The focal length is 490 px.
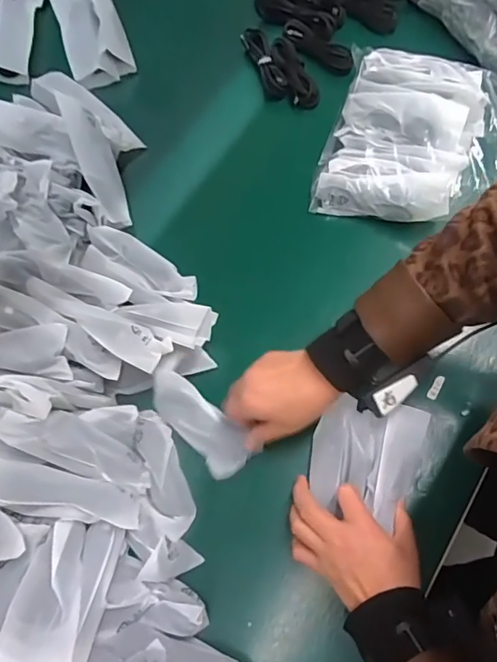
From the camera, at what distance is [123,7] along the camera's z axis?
77.5 centimetres

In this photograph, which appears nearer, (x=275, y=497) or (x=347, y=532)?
(x=347, y=532)

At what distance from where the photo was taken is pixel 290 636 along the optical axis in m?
0.437

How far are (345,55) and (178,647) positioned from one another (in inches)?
28.59

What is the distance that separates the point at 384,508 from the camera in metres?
0.438

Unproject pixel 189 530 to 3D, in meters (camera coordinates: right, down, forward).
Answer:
(-0.057, 0.205, 0.488)

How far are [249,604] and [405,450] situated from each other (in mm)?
213

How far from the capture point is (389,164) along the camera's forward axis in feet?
1.938

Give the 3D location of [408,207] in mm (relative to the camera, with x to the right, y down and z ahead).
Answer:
(188, -138, 568)

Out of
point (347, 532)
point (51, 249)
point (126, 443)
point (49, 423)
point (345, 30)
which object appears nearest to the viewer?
point (347, 532)

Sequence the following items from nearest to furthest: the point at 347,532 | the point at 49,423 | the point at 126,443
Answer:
the point at 347,532
the point at 49,423
the point at 126,443

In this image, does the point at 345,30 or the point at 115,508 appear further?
the point at 345,30

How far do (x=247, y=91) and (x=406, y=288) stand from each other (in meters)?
0.506

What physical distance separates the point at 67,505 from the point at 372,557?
0.271 m

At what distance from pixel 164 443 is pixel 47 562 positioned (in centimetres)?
14.6

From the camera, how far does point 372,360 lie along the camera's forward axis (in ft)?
1.334

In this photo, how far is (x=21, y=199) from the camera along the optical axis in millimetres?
588

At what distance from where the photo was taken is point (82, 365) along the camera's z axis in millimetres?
510

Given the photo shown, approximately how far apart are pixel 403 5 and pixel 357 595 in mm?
770

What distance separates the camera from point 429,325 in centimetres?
39.2

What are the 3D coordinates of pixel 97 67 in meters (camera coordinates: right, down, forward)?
(-0.187, -0.334, 0.714)

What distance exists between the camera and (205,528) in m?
0.490
